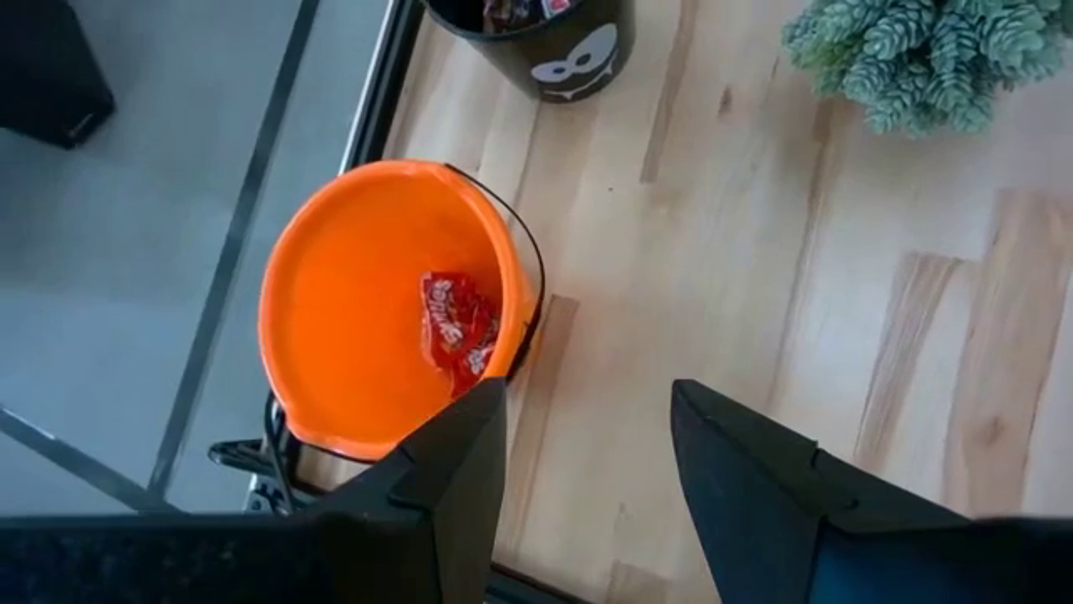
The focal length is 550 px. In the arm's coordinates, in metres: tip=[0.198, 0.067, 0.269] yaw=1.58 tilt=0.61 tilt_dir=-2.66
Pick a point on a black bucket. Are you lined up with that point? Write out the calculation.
Black bucket: pixel (560, 57)
Spot straight below the gripper: (684, 408)
Gap right in the picture ≈ -0.060 m
Gap up in the picture ≈ 0.226 m
Picture right, in the arm's axes = (cos(yaw), sin(yaw)) = (cos(1.58), sin(1.58)) = (-0.009, 1.000)
Picture up, in the arm's axes = (-sin(yaw), cos(yaw)) = (-1.000, -0.009)
Move = gap right × picture right + gap up × picture up = -0.060 × (-0.009, 1.000) + 0.226 × (-1.000, -0.009) = (-0.225, -0.062) m
Target = tip + move = (0.198, 0.067) + (-0.225, -0.062) = (-0.027, 0.005) m
Length of the move = √((-0.225)² + (-0.062)²) = 0.233 m
Lined up (within 0.02 m)? 0.233 ≥ 0.02, so no
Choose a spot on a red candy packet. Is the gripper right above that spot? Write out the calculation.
Red candy packet: pixel (460, 311)
Spot straight below the gripper: (684, 408)
Gap right in the picture ≈ -0.152 m
Gap up in the picture ≈ 0.071 m
Picture right, in the arm's axes = (cos(yaw), sin(yaw)) = (cos(1.58), sin(1.58)) = (-0.009, 1.000)
Picture up, in the arm's axes = (-sin(yaw), cos(yaw)) = (-1.000, -0.009)
Move = gap right × picture right + gap up × picture up = -0.152 × (-0.009, 1.000) + 0.071 × (-1.000, -0.009) = (-0.070, -0.153) m
Target = tip + move = (0.198, 0.067) + (-0.070, -0.153) = (0.128, -0.086) m
Length of the move = √((-0.070)² + (-0.153)²) = 0.168 m
Lined up (within 0.02 m)? 0.168 ≥ 0.02, so no
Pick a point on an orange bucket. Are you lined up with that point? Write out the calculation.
Orange bucket: pixel (399, 220)
Spot straight below the gripper: (684, 408)
Gap right in the picture ≈ -0.166 m
Gap up in the picture ≈ 0.121 m
Picture right, in the arm's axes = (cos(yaw), sin(yaw)) = (cos(1.58), sin(1.58)) = (-0.009, 1.000)
Picture up, in the arm's axes = (-sin(yaw), cos(yaw)) = (-1.000, -0.009)
Move = gap right × picture right + gap up × picture up = -0.166 × (-0.009, 1.000) + 0.121 × (-1.000, -0.009) = (-0.120, -0.167) m
Target = tip + move = (0.198, 0.067) + (-0.120, -0.167) = (0.078, -0.100) m
Length of the move = √((-0.120)² + (-0.167)²) = 0.206 m
Lined up (within 0.02 m)? 0.206 ≥ 0.02, so no
